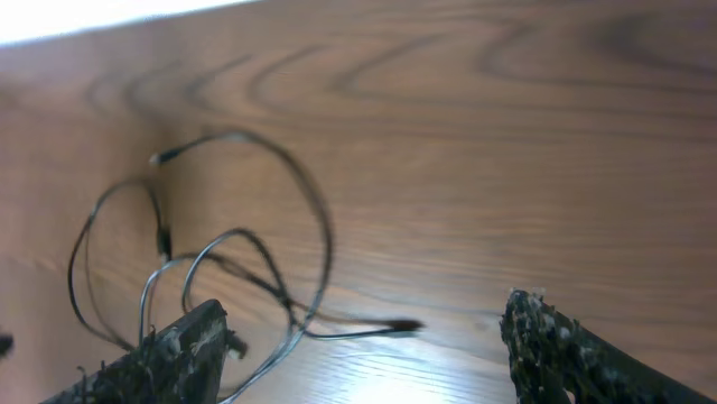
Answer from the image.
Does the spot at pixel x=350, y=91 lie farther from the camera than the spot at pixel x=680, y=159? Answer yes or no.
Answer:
Yes
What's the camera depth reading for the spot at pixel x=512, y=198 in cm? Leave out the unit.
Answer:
29.4
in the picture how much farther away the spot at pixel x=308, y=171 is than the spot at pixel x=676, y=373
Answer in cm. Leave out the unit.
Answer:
12.0
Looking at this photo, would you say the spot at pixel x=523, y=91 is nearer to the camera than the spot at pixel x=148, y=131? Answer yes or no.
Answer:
Yes
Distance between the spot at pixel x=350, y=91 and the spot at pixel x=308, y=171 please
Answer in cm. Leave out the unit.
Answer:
8.8
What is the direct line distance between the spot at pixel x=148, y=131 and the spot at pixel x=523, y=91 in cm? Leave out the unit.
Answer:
43.2
